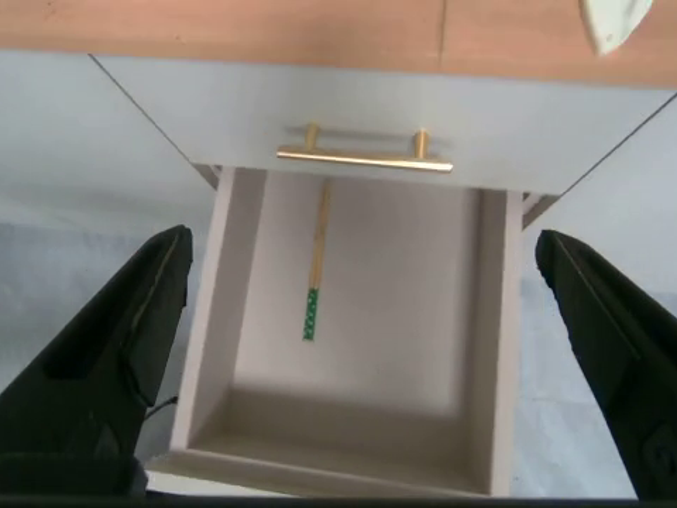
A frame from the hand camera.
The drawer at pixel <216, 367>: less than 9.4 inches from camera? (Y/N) N
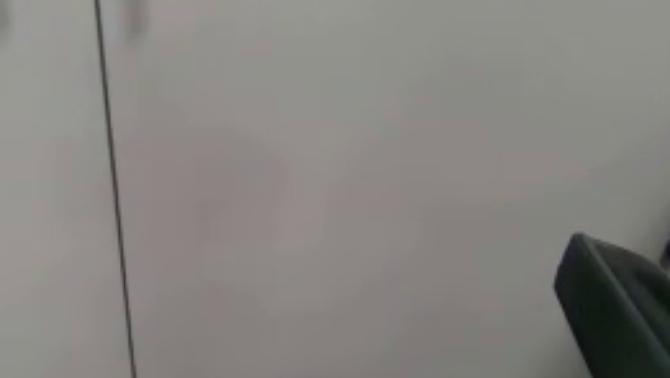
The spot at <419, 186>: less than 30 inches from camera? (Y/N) Y
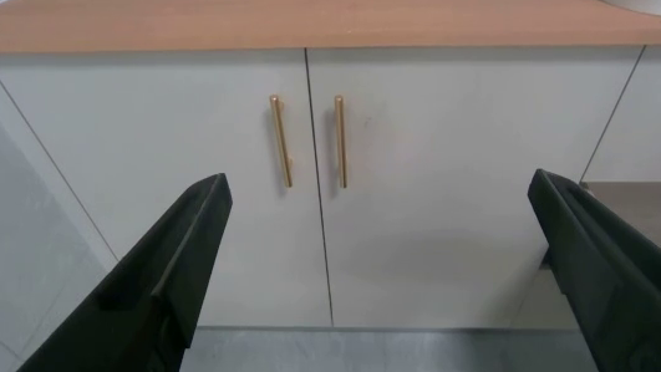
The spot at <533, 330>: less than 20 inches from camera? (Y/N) N
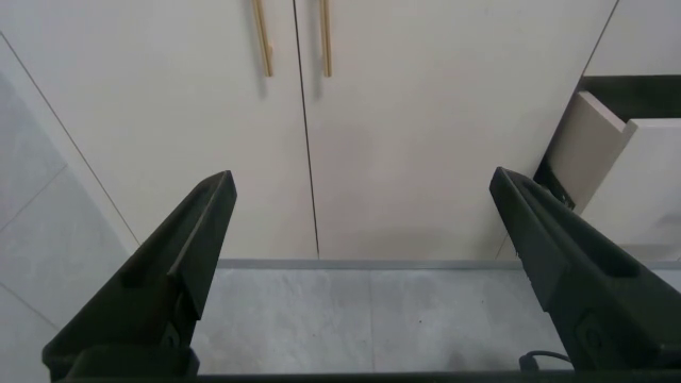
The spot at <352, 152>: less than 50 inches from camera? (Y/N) Y
